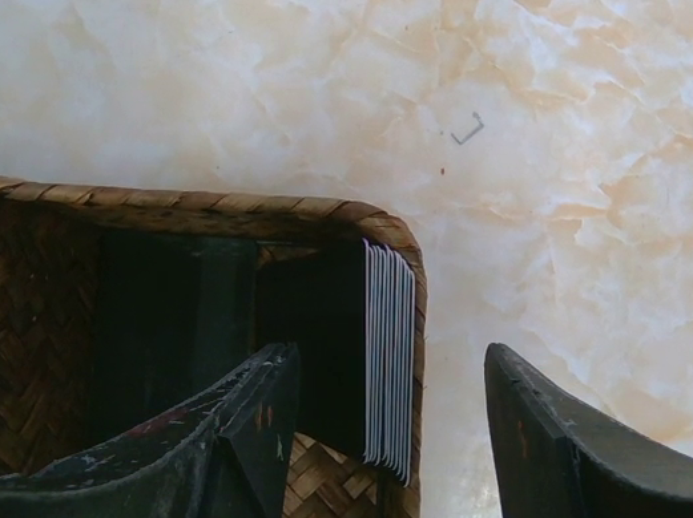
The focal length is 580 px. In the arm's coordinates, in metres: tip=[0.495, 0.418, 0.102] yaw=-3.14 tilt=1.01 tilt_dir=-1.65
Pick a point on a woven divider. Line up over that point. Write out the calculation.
Woven divider: pixel (8, 347)
Going straight down, the gripper lands at: (386, 354)
Error right in the image ~ -0.098 m
Error up in the image ~ 0.001 m
Image right, in the arm's axes = (cos(yaw), sin(yaw)) = (cos(-3.14), sin(-3.14)) = (-1.000, -0.002)
Image up, in the arm's axes = (-sin(yaw), cos(yaw)) = (0.002, -1.000)
Move = error right * image right + error up * image up = -0.098 * (-1.000, -0.002) + 0.001 * (0.002, -1.000) = (0.098, -0.001) m
Target = tip + move = (0.495, 0.418) + (0.098, -0.001) = (0.593, 0.417) m
Length of the move = sqrt(0.098**2 + (-0.001)**2) = 0.098 m
Lined up before the move (within 0.02 m)? 0.098 >= 0.02, so no
